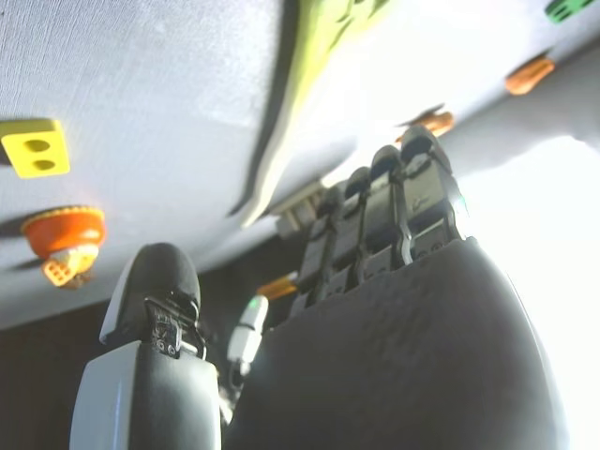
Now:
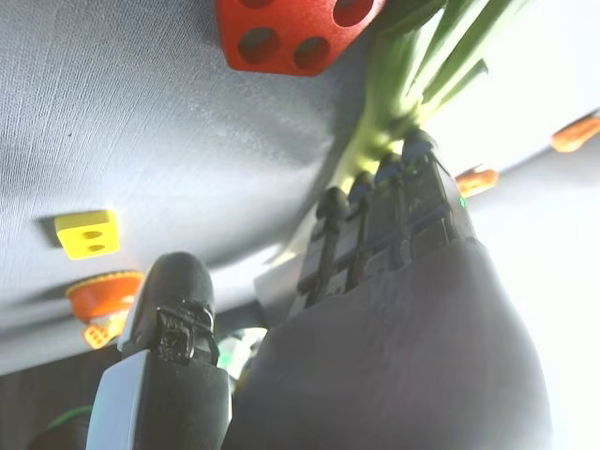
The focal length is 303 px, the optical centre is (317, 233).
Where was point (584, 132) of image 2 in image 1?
[535, 73]
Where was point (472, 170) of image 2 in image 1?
[432, 112]
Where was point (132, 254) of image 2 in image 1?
[87, 184]
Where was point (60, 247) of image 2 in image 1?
[7, 162]
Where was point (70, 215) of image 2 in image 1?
[12, 121]
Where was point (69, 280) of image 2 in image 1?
[23, 214]
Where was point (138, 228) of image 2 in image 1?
[88, 148]
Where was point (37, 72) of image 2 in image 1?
out of view
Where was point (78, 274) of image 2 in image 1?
[31, 205]
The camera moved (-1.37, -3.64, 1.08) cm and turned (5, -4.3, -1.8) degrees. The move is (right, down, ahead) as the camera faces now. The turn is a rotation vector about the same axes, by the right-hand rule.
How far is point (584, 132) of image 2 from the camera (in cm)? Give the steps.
Match in image 1: (535, 73)
Lens distortion: small
Corrected for the turn = (535, 73) rotated by (-5, 4.3, 1.8) degrees = (566, 104)
Shift in y = 104 - 132 = -28 px
Pixels from centre = 104 - 233 = -129 px
Depth = (focal length * move down - pixels from centre * move ahead) / shift = (303 * (-3.64) - (-129) * 1.08) / (-28) = (-1102.92 - (-139.32)) / (-28) = -963.6 / (-28) = 34.4 cm
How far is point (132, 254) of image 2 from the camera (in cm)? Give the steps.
Match in image 1: (87, 184)
Lens distortion: small
Corrected for the turn = (87, 184) rotated by (-5, 4.3, 1.8) degrees = (124, 206)
Shift in y = 206 - 254 = -48 px
Pixels from centre = 206 - 233 = -27 px
Depth = (focal length * move down - pixels from centre * move ahead) / shift = (303 * (-3.64) - (-27) * 1.08) / (-48) = (-1102.92 - (-29.16)) / (-48) = -1073.76 / (-48) = 22.4 cm
